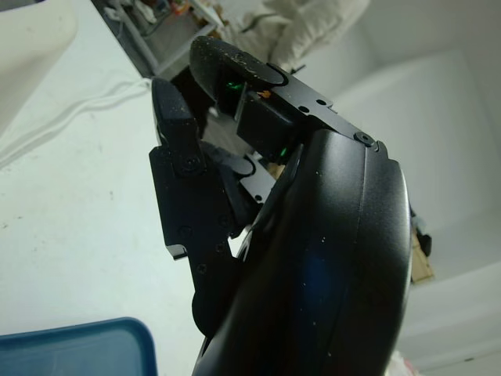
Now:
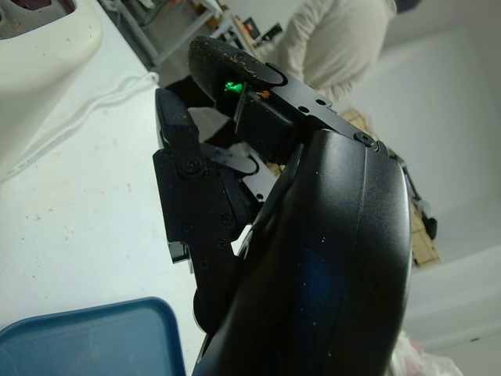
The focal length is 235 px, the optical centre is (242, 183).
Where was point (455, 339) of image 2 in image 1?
[450, 359]
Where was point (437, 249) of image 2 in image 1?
[432, 266]
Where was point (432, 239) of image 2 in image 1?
[427, 256]
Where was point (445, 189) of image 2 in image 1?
[440, 206]
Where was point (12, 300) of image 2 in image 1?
out of view
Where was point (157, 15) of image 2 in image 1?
[160, 26]
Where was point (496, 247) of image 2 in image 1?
[491, 266]
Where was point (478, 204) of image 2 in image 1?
[472, 222]
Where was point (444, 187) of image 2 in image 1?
[438, 204]
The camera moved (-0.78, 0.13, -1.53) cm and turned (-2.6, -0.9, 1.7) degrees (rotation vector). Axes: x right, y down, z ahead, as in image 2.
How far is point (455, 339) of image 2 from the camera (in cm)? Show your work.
Match in image 1: (450, 359)
Lens distortion: too large to triangulate
Depth ~ 250.1 cm
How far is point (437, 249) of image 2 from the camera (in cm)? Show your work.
Match in image 1: (432, 266)
Lens distortion: small
With the camera's turn undone = (432, 266) rotated by (2.6, 0.9, -1.7) degrees = (438, 249)
Disparity in x = 438 - 437 = 1 px, too small to triangulate
Depth ~ 249.6 cm
